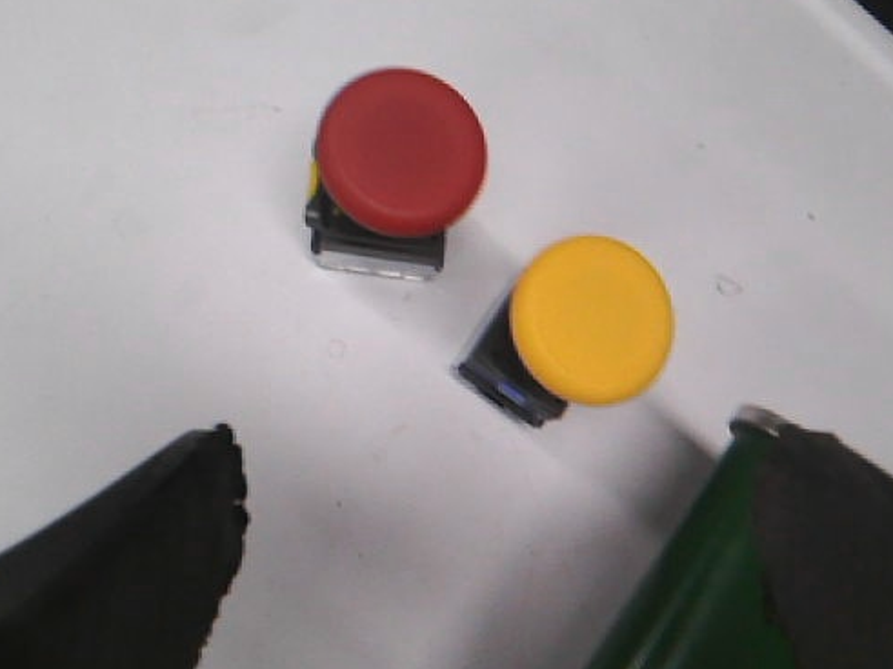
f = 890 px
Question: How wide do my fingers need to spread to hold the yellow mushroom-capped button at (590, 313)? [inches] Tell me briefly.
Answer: For the yellow mushroom-capped button at (590, 313), the width is 1.5 inches.

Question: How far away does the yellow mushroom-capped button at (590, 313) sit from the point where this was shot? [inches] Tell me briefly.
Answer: The distance from the camera to the yellow mushroom-capped button at (590, 313) is 7.9 inches.

